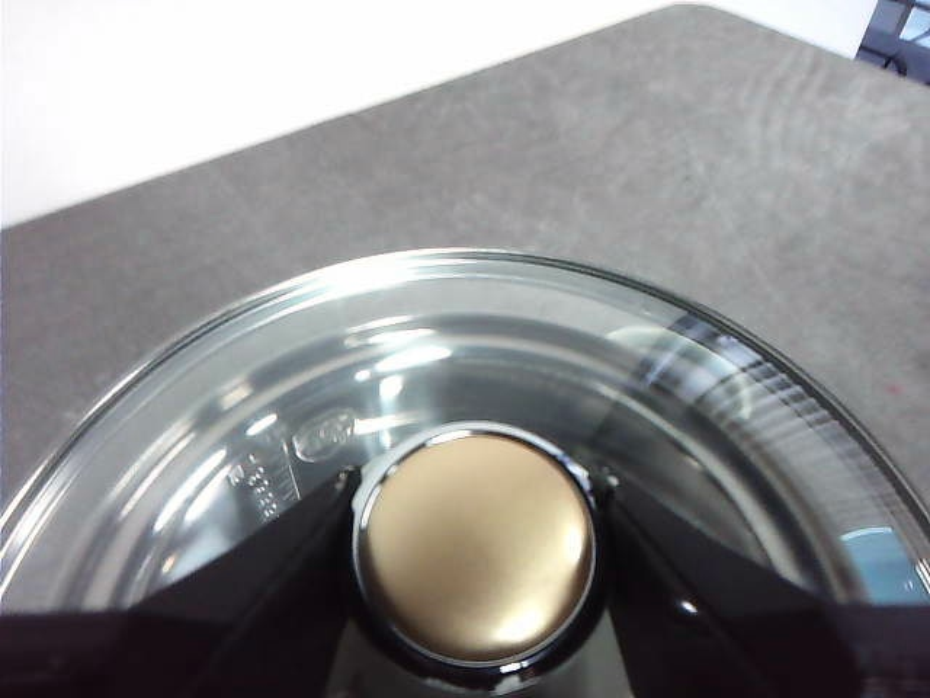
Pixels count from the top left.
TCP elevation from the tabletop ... 218 millimeters
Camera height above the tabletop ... 334 millimeters
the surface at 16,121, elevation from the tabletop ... 78 millimeters
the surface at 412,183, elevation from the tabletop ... 0 millimeters
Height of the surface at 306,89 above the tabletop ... 34 millimeters
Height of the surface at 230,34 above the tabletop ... 98 millimeters
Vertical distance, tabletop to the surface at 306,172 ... 0 millimeters
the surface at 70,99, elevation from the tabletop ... 82 millimeters
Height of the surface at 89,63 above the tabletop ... 105 millimeters
